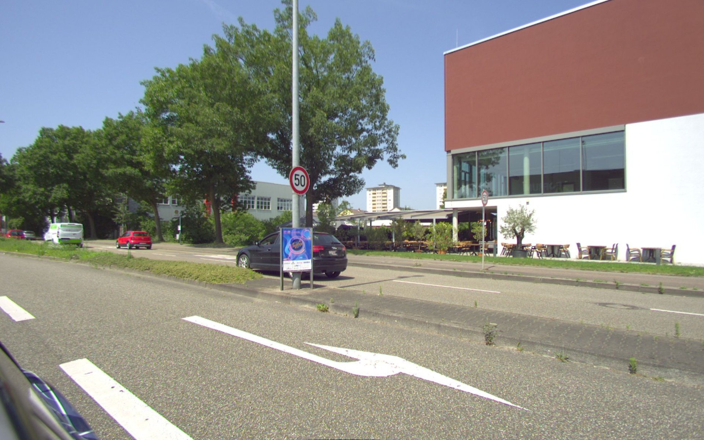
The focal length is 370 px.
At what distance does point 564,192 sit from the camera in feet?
70.9

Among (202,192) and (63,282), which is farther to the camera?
(202,192)

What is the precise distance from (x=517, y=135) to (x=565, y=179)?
14.3 m

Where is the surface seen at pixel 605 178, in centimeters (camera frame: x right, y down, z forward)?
(2570, -394, 3631)

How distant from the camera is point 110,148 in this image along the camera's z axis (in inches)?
1405

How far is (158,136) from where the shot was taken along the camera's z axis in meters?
26.7

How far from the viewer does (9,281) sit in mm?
10584

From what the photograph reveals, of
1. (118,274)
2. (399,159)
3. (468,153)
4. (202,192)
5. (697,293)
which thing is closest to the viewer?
(697,293)

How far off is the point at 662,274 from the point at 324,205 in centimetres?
1910

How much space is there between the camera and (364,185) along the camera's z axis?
1021 inches

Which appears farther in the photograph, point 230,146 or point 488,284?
point 230,146

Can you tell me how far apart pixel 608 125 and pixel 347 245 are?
1885cm

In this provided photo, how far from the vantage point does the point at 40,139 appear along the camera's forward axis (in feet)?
172

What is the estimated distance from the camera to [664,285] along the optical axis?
10015mm

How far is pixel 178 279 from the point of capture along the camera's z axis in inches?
381

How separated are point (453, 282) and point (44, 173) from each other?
194ft

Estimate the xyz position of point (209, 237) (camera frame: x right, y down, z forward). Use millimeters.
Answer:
(-16793, 2277, 44710)

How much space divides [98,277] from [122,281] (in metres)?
1.66

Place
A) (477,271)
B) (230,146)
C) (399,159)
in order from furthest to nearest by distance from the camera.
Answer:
1. (399,159)
2. (230,146)
3. (477,271)

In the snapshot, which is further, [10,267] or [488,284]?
[10,267]

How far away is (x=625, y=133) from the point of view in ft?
64.8

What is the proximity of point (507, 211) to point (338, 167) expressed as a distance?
11.3 m

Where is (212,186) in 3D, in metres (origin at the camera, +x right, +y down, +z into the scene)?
(-11.78, -2.77, 32.15)
